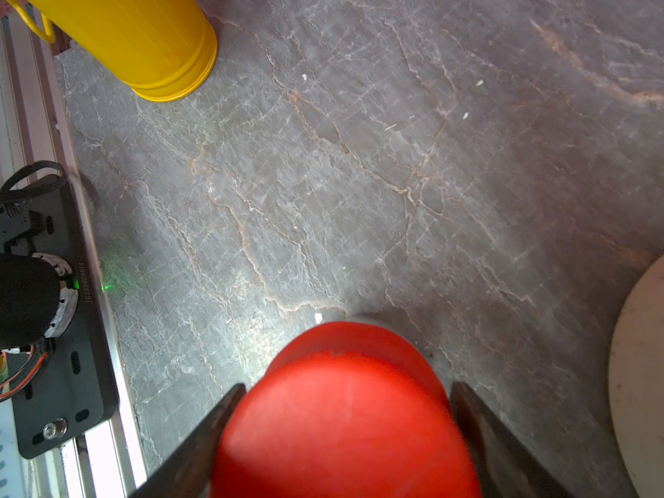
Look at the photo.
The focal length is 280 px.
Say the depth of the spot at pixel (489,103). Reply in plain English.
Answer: 20.9 cm.
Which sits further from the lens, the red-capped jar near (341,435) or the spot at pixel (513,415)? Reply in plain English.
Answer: My answer is the spot at pixel (513,415).
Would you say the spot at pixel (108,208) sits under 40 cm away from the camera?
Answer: yes
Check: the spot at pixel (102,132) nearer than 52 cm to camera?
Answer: yes
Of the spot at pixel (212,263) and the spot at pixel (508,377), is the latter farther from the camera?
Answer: no
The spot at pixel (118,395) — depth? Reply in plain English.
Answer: Approximately 22.0 cm.
